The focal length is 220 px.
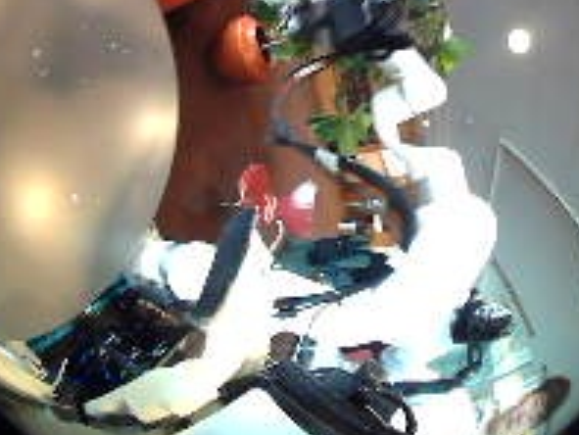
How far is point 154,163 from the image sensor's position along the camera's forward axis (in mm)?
472

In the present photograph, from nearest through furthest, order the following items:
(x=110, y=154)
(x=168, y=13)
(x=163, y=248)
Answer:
(x=110, y=154)
(x=163, y=248)
(x=168, y=13)

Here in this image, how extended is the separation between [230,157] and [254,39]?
1102 mm

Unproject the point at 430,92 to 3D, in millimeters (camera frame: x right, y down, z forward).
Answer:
(248, -192, 296)

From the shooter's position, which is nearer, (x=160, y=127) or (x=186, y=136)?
(x=160, y=127)

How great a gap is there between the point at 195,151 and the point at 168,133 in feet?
3.91

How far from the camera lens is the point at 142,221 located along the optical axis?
17.93 inches

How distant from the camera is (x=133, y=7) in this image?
29.9 cm

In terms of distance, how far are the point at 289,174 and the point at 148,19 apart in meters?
3.12

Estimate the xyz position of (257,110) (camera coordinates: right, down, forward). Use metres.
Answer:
(-0.406, -1.267, 2.460)

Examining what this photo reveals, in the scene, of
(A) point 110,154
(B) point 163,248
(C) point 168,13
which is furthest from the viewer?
(C) point 168,13

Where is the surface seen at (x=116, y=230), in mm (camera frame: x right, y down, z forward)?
(-342, 56, 394)

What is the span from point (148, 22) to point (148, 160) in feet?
1.21

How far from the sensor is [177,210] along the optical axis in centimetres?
147.3

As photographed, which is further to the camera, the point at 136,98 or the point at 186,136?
the point at 186,136

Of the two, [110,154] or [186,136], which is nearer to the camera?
[110,154]

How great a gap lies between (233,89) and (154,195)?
1.97 meters

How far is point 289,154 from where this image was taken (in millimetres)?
3465

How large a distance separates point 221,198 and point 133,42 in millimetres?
1618

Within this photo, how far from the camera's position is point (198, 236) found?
1673mm

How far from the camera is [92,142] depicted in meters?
0.32

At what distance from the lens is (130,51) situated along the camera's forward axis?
1.126ft

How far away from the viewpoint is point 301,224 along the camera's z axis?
5.366 ft
